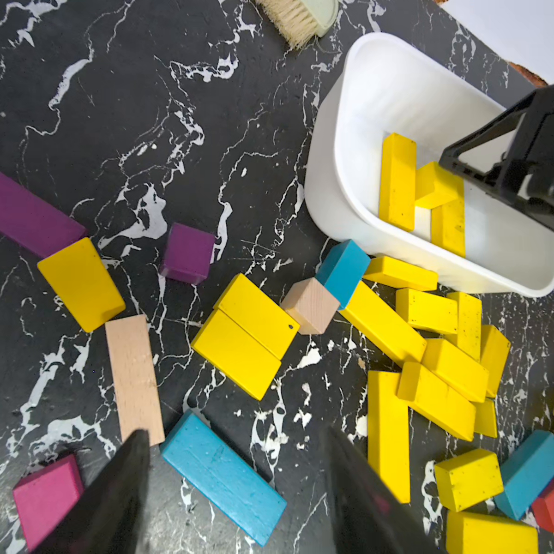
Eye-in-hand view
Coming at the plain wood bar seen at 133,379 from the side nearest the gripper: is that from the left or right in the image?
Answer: right
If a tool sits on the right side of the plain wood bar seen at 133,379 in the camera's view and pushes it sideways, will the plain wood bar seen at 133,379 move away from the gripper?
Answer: yes
